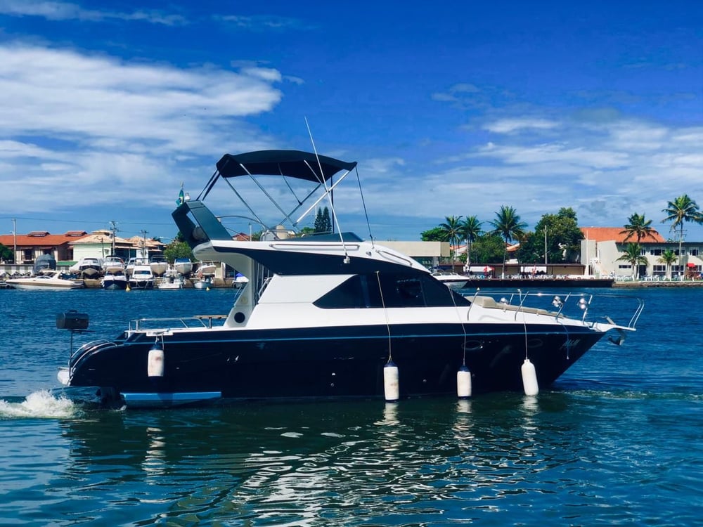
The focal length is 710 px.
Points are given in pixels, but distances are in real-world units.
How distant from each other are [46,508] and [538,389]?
367 inches

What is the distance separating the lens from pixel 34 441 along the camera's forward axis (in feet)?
36.7

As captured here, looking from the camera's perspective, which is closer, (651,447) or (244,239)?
(651,447)

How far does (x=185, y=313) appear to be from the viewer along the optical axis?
128 ft

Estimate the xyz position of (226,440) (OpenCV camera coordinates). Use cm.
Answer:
(-200, 285, 1132)

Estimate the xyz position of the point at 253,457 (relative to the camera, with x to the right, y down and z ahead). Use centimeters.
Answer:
(-145, 287, 1042)

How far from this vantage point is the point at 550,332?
547 inches

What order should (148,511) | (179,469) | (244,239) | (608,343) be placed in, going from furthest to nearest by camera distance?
(608,343) → (244,239) → (179,469) → (148,511)

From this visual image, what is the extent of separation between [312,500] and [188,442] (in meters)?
3.45

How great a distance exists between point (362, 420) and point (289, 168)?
5.36 meters

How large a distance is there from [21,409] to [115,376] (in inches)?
82.0

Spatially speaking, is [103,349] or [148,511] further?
[103,349]

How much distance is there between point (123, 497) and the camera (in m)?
8.70

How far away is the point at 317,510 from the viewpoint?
8.23 meters

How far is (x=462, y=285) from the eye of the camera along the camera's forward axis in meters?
69.1

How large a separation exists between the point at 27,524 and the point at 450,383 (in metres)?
8.09

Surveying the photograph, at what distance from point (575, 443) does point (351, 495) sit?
4267 millimetres

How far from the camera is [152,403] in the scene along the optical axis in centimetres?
1297

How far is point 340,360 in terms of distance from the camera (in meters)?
13.0

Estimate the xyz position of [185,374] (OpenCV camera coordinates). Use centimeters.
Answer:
(-301, 201, 1284)

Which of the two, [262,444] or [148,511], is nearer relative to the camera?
[148,511]

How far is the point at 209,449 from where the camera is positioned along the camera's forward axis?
1088cm

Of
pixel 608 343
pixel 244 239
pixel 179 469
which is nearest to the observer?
pixel 179 469
